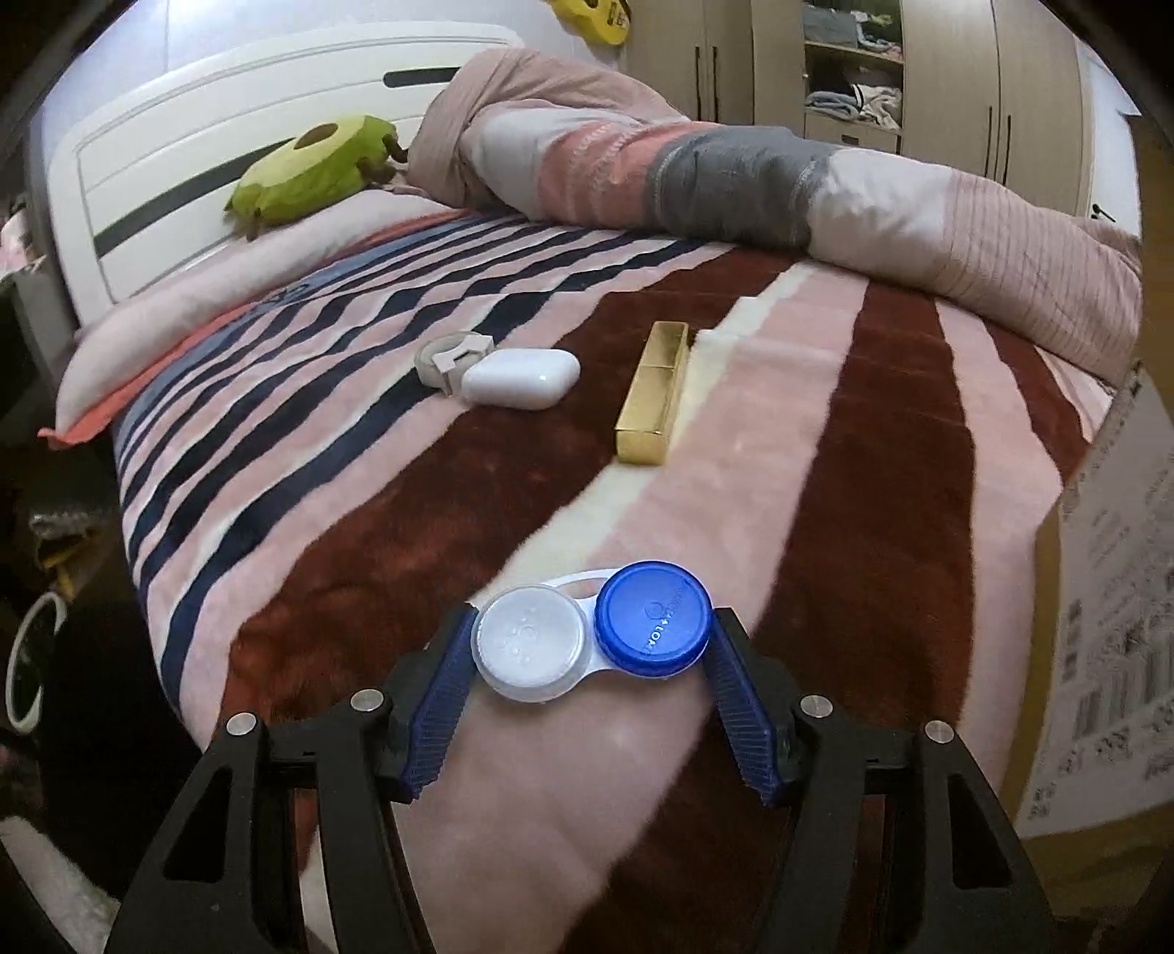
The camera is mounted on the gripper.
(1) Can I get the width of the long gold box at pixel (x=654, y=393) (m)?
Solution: Roughly 0.023 m.
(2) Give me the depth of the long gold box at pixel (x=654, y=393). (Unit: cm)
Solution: Somewhere near 18.5 cm.
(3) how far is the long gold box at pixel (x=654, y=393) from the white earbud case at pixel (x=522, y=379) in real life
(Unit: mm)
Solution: I get 61 mm.
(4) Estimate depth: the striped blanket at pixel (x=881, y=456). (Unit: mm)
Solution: The striped blanket at pixel (x=881, y=456) sits about 159 mm away.
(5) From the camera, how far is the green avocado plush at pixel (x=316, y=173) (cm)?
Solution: Looks like 48.5 cm.
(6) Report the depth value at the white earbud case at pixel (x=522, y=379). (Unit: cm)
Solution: 20.1 cm or so.
